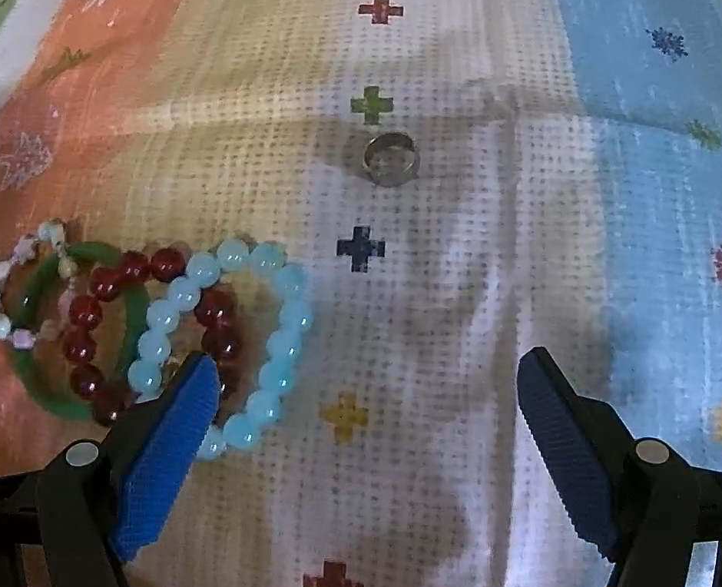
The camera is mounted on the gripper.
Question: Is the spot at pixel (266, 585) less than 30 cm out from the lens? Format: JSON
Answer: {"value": true}

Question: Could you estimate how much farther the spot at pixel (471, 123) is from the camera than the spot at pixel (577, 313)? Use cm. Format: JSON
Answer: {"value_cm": 2.2}

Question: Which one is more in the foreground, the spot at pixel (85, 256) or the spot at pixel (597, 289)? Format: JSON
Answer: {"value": "spot at pixel (597, 289)"}

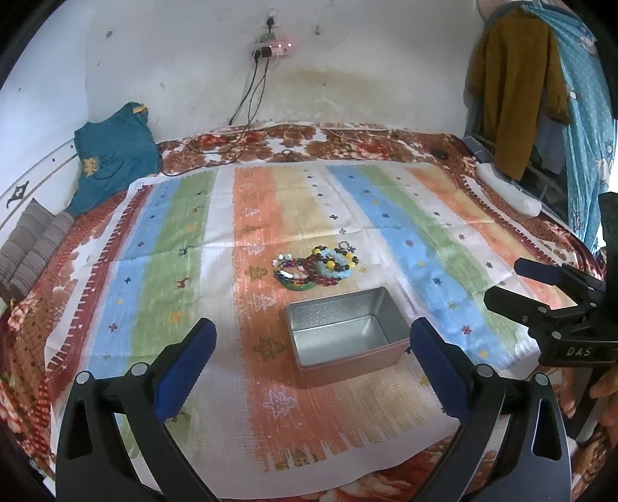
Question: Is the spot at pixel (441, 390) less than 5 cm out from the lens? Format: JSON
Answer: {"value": false}

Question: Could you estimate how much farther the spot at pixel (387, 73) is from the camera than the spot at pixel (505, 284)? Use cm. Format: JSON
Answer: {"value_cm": 45.3}

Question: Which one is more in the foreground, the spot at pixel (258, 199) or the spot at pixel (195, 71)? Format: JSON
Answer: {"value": "spot at pixel (258, 199)"}

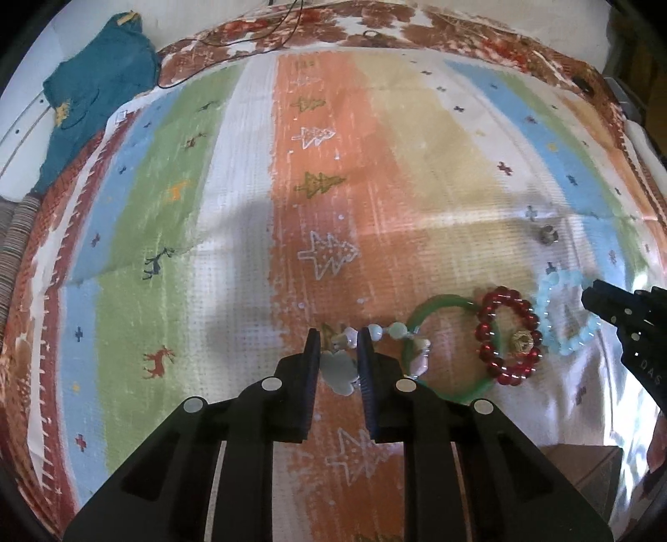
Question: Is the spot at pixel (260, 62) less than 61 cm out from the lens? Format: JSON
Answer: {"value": true}

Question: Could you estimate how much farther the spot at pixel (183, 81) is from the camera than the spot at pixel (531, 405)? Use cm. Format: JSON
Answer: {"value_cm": 20.3}

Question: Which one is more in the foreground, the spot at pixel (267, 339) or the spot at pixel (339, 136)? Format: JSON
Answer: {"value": "spot at pixel (267, 339)"}

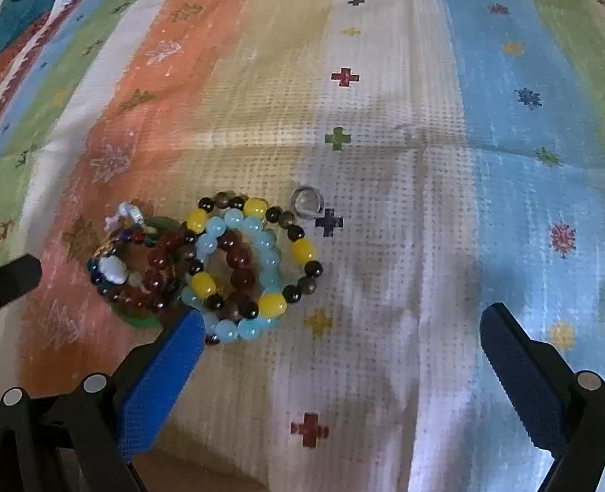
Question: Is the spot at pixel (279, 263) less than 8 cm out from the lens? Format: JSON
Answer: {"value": false}

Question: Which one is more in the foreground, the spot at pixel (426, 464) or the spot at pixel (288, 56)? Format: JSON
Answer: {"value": "spot at pixel (426, 464)"}

